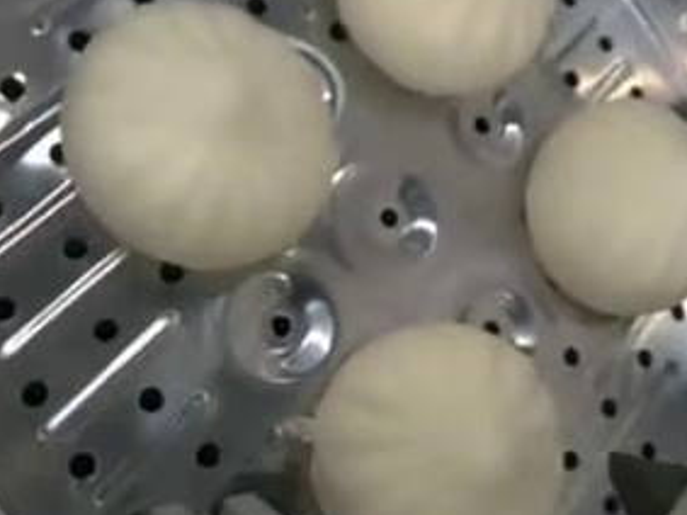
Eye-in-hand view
Does the spot at column 207, row 370 or the spot at column 253, row 117 sit farther from the camera?
The spot at column 207, row 370.
Does the spot at column 74, row 346 or the spot at column 532, row 326 sit farther from the camera?
The spot at column 532, row 326.
I'd like the distance from the camera to the spot at column 343, row 343.
10.0 in.
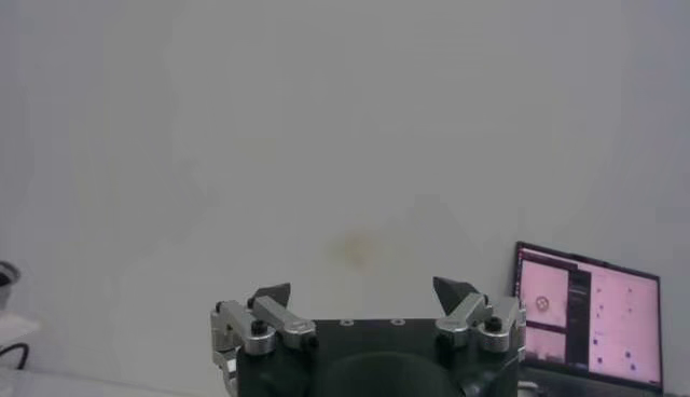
Does the spot at column 530, row 37 or the spot at column 123, row 97 sit farther from the camera?
The spot at column 530, row 37.
Does the spot at column 36, row 149 or the spot at column 576, row 22 sit farther from the camera?
The spot at column 576, row 22.
I'd like the distance from the camera to the spot at column 525, row 366.
27.2 in.
